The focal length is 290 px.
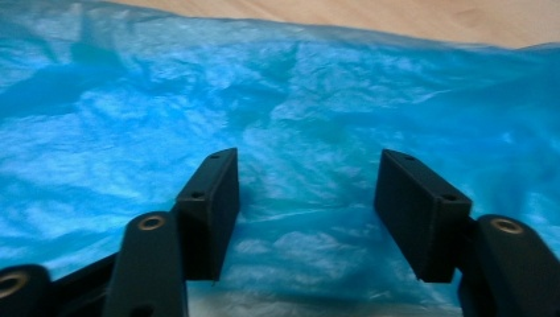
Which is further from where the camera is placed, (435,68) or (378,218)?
(435,68)

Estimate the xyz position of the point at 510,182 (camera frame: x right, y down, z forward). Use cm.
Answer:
(9.8, 1.1, 12.1)

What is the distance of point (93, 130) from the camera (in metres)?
0.13

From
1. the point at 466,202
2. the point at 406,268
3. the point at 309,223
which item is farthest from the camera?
the point at 309,223

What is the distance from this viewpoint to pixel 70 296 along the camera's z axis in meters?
0.06

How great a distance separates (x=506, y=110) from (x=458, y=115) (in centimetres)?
2.1

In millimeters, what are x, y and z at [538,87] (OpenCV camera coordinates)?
(118, -32, 130)

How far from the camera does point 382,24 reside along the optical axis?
14.4 centimetres

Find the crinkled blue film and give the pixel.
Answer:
(278, 105)

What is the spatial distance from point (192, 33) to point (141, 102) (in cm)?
4.1

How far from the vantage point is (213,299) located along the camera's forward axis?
4.55 inches

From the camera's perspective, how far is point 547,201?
0.12 meters

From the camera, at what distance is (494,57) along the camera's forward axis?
138 mm

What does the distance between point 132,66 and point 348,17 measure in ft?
0.36

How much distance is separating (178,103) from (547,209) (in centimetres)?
16.3

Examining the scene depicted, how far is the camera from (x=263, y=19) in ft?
0.47

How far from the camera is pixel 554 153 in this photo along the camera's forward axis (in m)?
0.12

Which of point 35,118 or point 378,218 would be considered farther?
point 35,118
